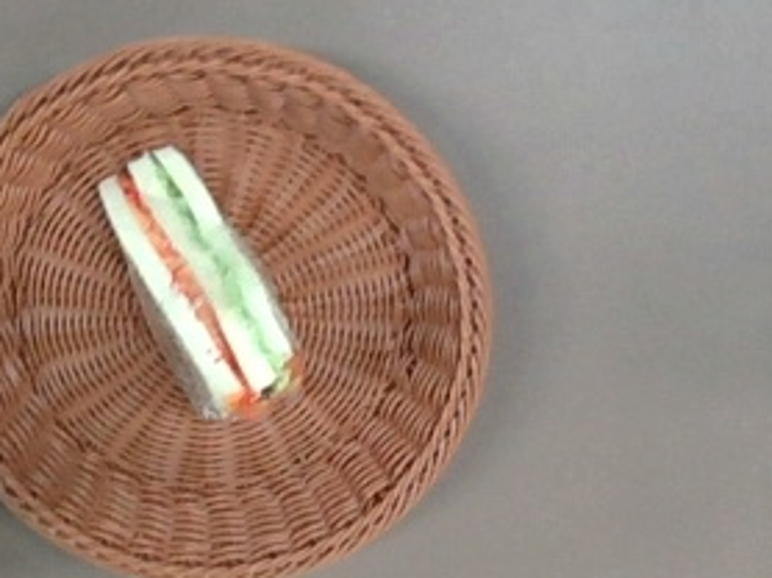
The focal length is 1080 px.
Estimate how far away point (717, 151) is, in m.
0.602
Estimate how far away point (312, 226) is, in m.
0.591
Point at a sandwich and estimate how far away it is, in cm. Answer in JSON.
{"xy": [204, 287], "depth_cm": 52.0}
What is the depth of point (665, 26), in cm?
58.6
